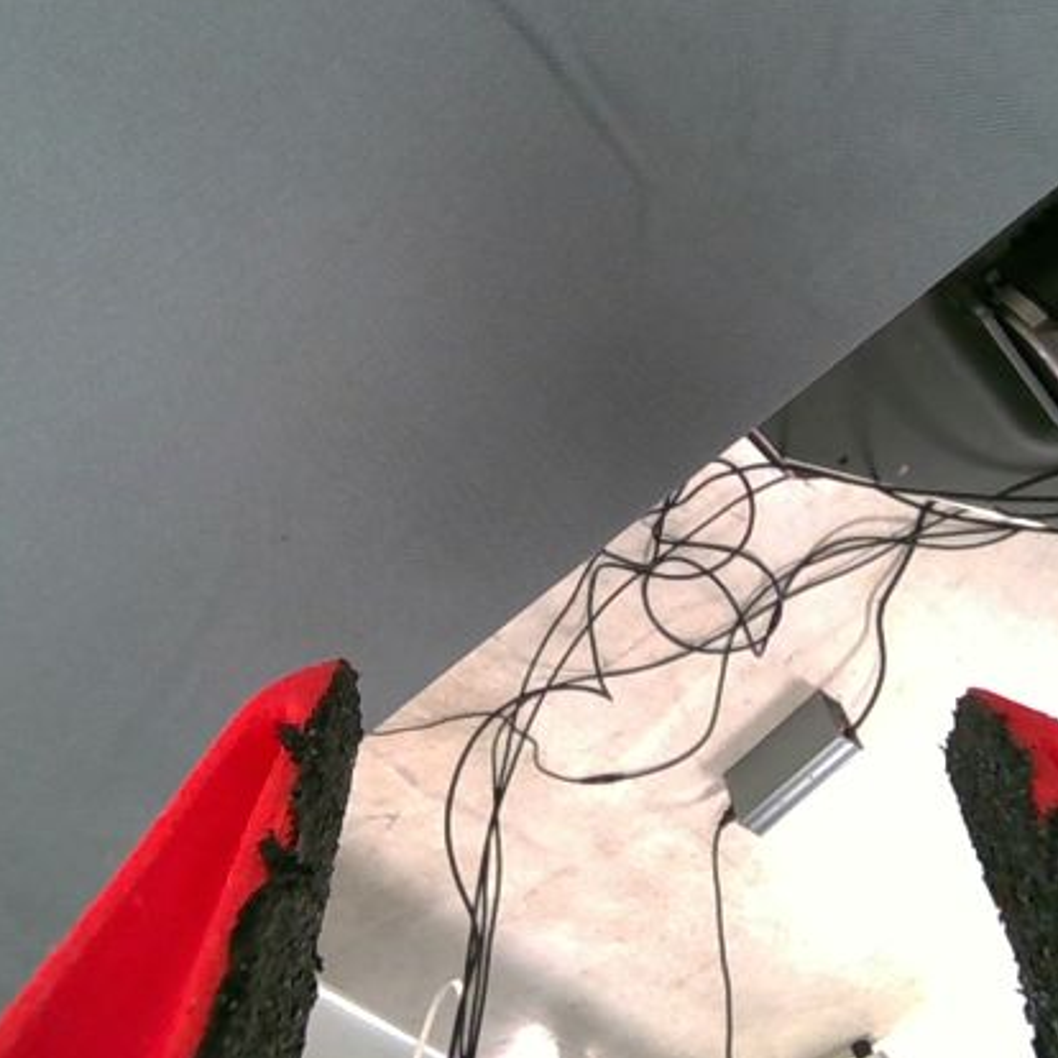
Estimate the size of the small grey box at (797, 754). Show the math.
Real span ≈ 22.1 cm
Edge pixels: (733, 811), (845, 713)
Span in pixels = √((845 − 733)² + (811 − 713)²) = 149 px
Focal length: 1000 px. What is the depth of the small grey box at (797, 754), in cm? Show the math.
Distance from the camera = focal length × real span ÷ span in pixels = 1000 × 22.1 ÷ 149 = 148.3 cm
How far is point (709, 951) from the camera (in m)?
1.707
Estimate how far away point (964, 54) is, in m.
0.215
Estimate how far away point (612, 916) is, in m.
1.640
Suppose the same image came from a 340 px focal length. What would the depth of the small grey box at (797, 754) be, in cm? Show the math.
Distance from the camera = focal length × real span ÷ span in pixels = 340 × 22.1 ÷ 149 = 50.4 cm
